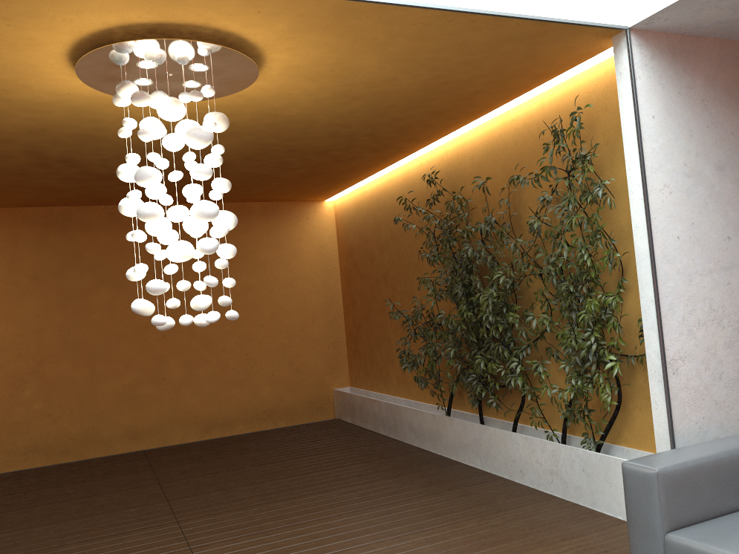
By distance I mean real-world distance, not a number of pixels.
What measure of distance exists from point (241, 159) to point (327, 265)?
306cm

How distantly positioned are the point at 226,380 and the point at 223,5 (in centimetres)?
603

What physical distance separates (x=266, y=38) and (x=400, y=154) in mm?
3260

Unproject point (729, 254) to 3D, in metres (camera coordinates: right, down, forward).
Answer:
(2.23, -0.14, 4.08)

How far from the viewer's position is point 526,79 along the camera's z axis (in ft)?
15.3

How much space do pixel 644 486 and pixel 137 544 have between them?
3.35 meters

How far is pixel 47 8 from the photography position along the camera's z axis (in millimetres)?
3012

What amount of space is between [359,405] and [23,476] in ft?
12.4

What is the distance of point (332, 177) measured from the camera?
7539 millimetres

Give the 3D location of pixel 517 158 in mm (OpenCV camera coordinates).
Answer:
(1197, -960, 5335)

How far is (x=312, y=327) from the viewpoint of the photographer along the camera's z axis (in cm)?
896

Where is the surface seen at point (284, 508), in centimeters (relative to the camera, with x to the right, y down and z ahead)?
(-66, 178, 508)

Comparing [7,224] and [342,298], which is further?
[342,298]

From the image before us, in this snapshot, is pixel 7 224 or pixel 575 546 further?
pixel 7 224

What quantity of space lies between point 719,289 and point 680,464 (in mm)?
1439

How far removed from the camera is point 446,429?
20.3 ft

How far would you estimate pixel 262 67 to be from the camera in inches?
156

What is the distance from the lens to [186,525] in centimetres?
487

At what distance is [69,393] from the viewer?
7.72 metres

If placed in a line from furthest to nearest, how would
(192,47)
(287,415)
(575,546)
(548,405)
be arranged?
(287,415) > (548,405) > (575,546) > (192,47)

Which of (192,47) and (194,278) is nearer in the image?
(192,47)

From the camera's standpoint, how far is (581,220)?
434cm

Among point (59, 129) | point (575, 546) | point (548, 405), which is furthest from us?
point (548, 405)
